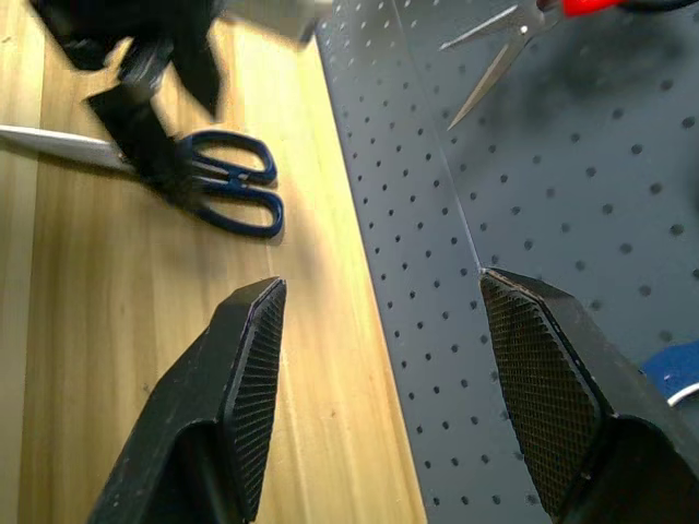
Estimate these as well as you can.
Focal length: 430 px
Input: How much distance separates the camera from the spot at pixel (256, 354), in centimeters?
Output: 7.5 cm
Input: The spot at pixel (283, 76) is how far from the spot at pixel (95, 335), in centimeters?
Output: 30.9 cm
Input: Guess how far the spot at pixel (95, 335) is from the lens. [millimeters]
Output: 219 mm
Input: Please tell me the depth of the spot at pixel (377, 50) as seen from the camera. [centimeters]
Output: 39.5 cm
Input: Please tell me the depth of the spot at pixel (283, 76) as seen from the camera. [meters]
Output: 0.425 m
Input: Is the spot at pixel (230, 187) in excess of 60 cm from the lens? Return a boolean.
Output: false
